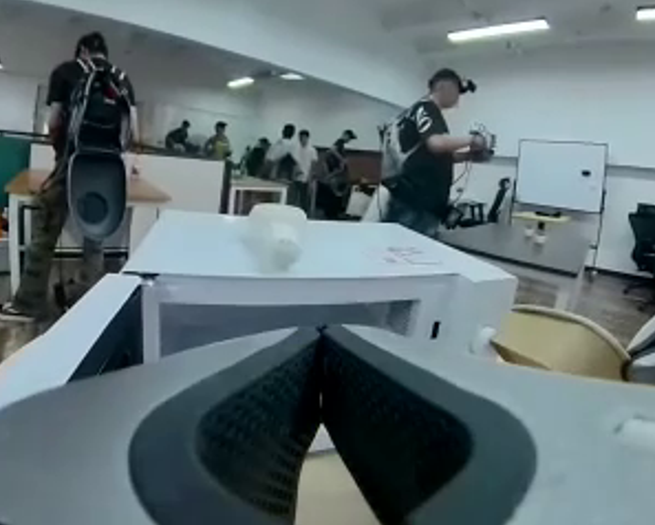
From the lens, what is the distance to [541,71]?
3.795 metres

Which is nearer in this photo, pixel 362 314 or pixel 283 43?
pixel 362 314

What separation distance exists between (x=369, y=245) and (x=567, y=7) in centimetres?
461.6

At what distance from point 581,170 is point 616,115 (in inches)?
36.11

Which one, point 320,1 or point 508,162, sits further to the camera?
point 508,162

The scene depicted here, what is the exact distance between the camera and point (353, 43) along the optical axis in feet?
12.882

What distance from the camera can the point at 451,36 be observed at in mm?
3306

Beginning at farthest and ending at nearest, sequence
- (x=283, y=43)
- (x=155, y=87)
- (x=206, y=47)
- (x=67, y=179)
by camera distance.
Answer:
(x=155, y=87) > (x=283, y=43) > (x=206, y=47) > (x=67, y=179)

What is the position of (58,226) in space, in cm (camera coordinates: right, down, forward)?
(-146.1, -11.0, 154.6)

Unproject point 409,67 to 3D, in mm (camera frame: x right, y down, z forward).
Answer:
(1404, -3172, 4796)

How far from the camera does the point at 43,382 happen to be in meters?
0.149

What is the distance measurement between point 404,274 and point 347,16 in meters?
4.695

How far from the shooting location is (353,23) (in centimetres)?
381.0

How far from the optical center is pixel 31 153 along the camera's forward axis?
2098 mm

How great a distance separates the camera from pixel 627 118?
3.257m

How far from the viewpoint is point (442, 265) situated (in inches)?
16.80

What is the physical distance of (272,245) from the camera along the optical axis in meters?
0.328

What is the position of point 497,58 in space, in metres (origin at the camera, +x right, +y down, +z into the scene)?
(2.688, -2.976, 4.136)

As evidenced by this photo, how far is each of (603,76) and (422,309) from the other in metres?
5.234

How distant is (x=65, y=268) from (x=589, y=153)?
5.942 meters

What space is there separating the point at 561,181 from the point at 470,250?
11.129 ft

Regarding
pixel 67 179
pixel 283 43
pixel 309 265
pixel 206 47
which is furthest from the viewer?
pixel 283 43

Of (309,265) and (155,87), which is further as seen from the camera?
(155,87)
